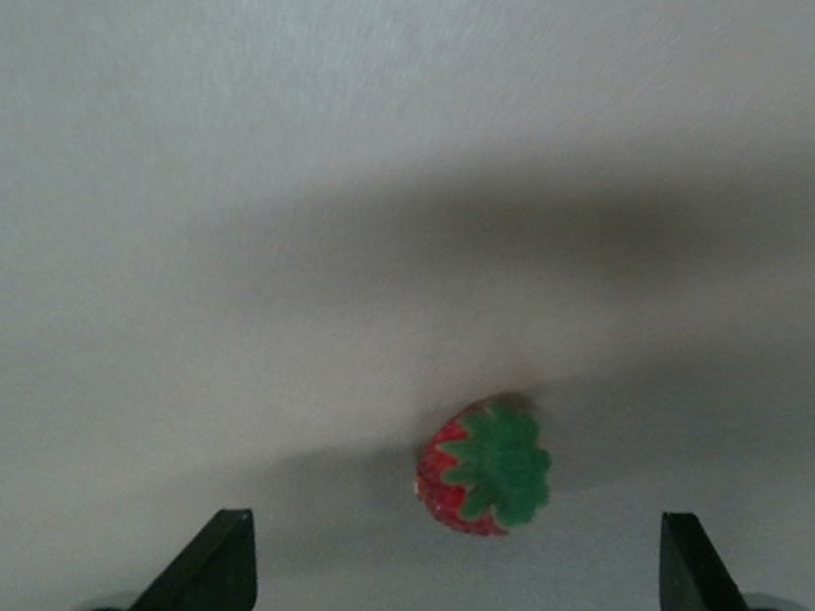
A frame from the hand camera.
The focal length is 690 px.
Input: From this photo, how wide is the strawberry at pixel (x=483, y=468)? Answer in a sentence.
Output: My estimate is 0.032 meters.
Input: Can you tell how far the strawberry at pixel (x=483, y=468) is from the camera? Answer in a sentence.
Output: I'd say 0.170 meters.
